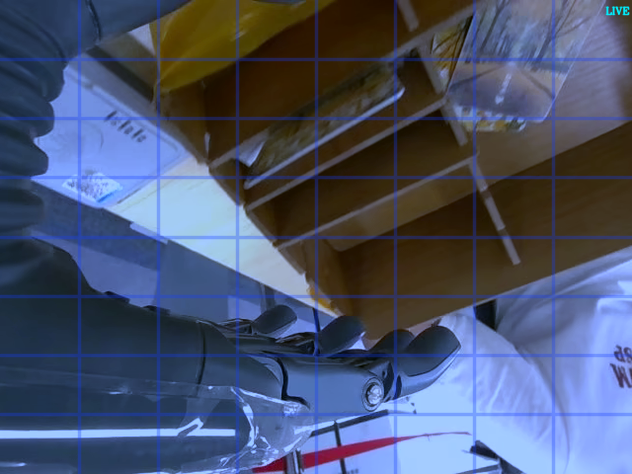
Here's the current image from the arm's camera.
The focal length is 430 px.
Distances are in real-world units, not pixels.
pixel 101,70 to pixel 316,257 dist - 14.3cm
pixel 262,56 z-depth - 19.3cm
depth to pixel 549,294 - 70.6cm
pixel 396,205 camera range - 25.3cm
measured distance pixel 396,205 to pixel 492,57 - 9.3cm
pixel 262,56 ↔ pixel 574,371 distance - 61.3cm
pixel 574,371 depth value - 58.2cm
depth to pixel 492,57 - 19.8cm
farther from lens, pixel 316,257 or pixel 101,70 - Pixel 316,257
